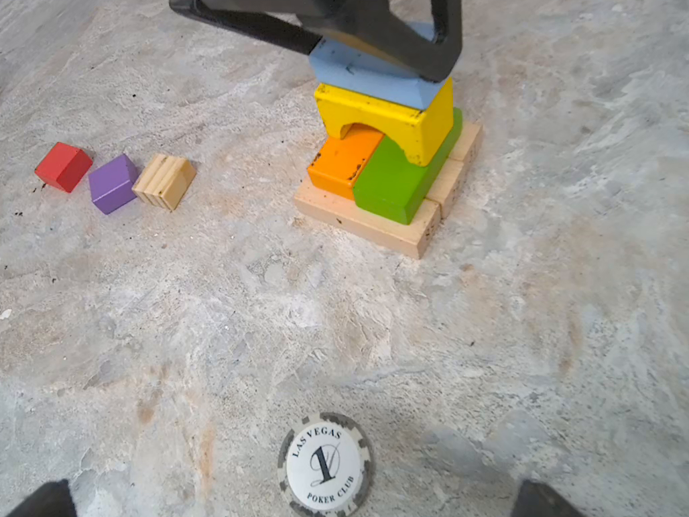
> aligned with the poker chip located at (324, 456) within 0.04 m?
nope
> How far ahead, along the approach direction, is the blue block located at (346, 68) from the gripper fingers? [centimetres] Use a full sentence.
The approach-axis offset between the TCP and the blue block located at (346, 68) is 15.0 cm.
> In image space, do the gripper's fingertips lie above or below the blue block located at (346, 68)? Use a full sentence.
The gripper's fingertips appear below the blue block located at (346, 68) in the image.
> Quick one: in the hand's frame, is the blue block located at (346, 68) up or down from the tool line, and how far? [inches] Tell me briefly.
The gripper should go 2.6 in up.
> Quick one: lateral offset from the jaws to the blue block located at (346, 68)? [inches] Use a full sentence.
Relative to the jaws, the side-to-side position of the blue block located at (346, 68) is 1.1 in right.
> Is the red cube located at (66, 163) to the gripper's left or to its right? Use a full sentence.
With respect to the fingers, the red cube located at (66, 163) is located on the left.
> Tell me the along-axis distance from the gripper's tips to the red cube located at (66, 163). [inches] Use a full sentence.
Along the tool axis, the red cube located at (66, 163) sits beyond the tool tip by 10.6 in.
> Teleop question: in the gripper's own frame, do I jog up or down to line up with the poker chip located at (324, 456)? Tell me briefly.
The gripper should go down.
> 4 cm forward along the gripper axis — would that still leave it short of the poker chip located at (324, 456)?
yep
